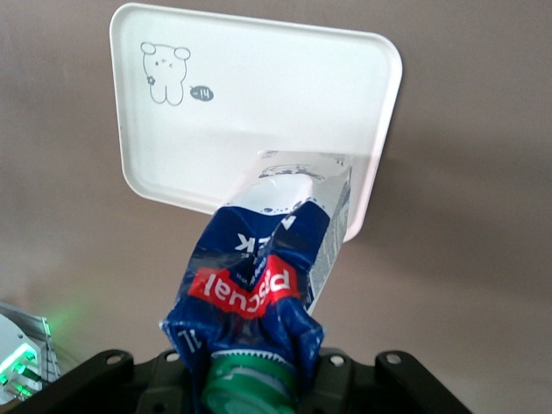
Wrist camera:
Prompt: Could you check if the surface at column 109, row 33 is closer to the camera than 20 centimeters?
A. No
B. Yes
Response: A.

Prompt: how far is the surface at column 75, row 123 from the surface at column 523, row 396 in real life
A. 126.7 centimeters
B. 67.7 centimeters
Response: B.

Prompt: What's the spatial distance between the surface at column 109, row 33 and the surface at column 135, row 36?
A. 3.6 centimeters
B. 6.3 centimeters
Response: A.

